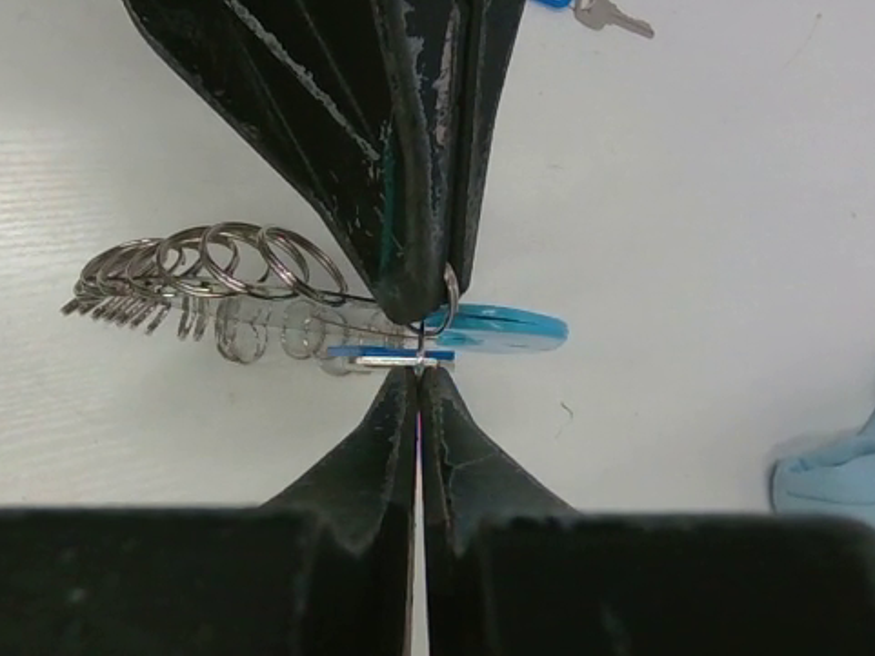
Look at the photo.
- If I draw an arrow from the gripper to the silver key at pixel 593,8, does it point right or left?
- Right.
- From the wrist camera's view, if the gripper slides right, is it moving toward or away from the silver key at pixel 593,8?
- Toward.
